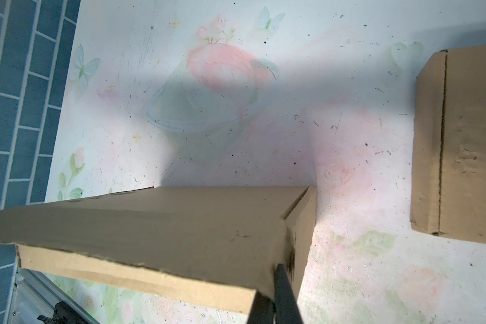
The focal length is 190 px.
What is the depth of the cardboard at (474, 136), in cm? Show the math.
True span ≈ 16.0 cm
Edge pixels: (474, 47), (474, 241)
Apparent span = 241 - 47 = 194 px
Depth = focal length × true span / apparent span = 190 × 16.0 / 194 = 15.7 cm
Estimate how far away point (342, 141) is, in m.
0.254
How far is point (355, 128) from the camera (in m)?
0.249
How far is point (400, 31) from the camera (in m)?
0.238
